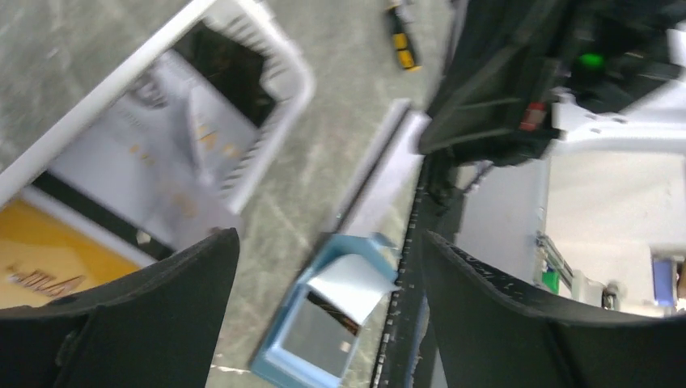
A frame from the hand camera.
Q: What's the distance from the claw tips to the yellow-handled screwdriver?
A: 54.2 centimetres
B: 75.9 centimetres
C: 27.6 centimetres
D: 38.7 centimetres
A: D
